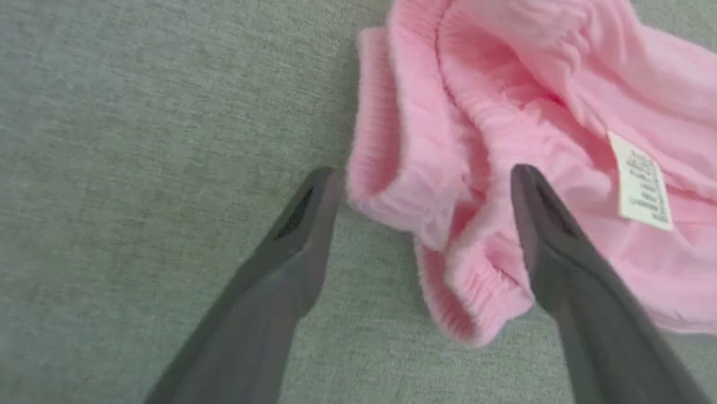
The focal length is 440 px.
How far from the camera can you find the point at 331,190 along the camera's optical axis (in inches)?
3.99

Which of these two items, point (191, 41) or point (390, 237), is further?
point (390, 237)

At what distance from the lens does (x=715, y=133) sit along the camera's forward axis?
5.25 inches

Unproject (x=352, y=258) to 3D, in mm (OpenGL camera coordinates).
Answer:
(-2, -17, -144)

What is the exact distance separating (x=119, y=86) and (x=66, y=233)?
41 millimetres

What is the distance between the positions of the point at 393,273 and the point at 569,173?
64mm

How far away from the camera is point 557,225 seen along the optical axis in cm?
8.2

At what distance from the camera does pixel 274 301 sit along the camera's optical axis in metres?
0.078

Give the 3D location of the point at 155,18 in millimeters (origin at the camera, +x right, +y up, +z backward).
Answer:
(-57, 52, -124)

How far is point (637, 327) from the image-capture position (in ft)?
0.207

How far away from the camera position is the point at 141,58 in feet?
0.405

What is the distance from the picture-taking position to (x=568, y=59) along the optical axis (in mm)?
107

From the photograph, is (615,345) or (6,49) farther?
(6,49)

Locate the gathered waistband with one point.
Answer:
(410,102)

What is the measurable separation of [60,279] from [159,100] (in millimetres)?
53

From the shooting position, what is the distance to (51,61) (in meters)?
0.118
